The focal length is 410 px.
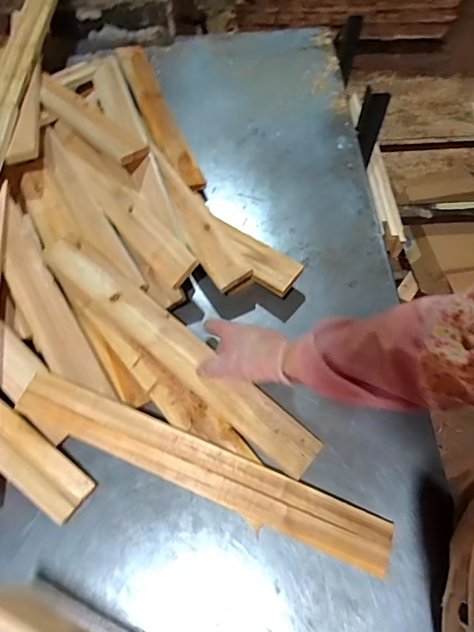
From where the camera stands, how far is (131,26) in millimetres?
993

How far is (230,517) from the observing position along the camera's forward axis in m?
0.520

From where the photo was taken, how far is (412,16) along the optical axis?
1.775m

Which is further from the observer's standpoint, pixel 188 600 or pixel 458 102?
pixel 458 102

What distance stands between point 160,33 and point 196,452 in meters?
0.997

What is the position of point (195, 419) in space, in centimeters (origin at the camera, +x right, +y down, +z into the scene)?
(-5.5, 13.9, 54.8)

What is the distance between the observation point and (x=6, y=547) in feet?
1.653

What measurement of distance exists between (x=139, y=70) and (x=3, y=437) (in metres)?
0.793

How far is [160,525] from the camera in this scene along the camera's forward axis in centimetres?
51.5

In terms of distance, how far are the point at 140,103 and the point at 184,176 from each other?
0.230 metres

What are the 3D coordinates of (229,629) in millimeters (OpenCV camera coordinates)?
(-8, 356, 465)

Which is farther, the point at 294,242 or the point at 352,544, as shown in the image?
the point at 294,242

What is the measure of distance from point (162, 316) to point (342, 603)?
0.421 metres

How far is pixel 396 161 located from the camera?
67.50 inches

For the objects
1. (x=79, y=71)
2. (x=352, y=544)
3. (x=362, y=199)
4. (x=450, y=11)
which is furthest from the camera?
(x=450, y=11)

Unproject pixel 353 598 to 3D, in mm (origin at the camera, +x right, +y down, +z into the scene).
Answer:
(135, 328, 476)

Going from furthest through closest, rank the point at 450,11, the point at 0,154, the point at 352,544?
the point at 450,11 → the point at 0,154 → the point at 352,544

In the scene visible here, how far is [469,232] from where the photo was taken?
1160mm

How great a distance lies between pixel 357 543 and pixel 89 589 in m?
0.318

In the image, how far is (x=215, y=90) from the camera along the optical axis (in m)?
0.889

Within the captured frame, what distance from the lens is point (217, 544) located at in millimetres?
508

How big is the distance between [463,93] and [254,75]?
1.409 metres

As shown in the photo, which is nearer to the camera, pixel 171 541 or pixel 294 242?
pixel 171 541
